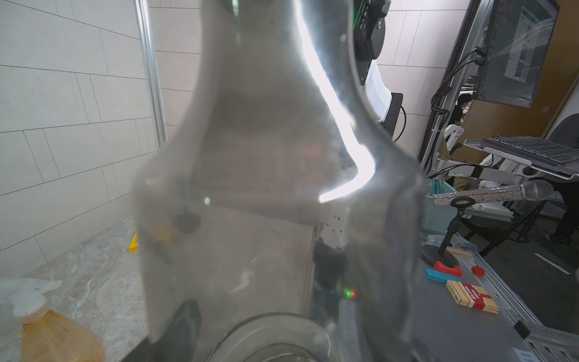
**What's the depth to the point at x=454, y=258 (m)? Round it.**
Depth: 0.67 metres.

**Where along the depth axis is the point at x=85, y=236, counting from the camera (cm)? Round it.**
I'd estimate 65 centimetres.

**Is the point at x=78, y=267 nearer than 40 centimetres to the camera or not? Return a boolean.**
false

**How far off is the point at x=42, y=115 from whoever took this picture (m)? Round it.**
It's roughly 0.51 metres from the lens.

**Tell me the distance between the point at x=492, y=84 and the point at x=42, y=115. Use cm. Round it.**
Just about 108 centimetres.

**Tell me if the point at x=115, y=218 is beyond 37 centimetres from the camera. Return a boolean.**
true

